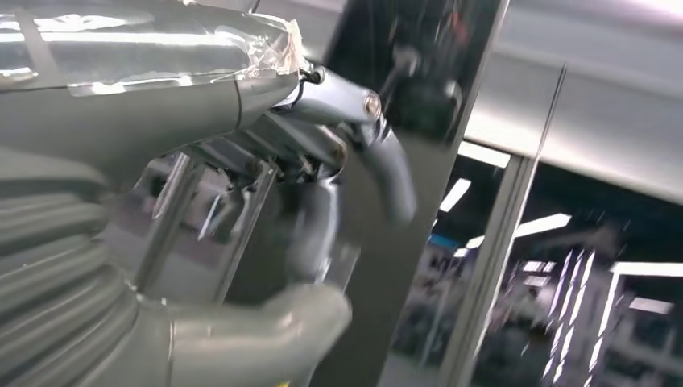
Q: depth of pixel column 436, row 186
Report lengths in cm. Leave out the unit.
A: 33
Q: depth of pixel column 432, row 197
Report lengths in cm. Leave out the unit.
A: 33
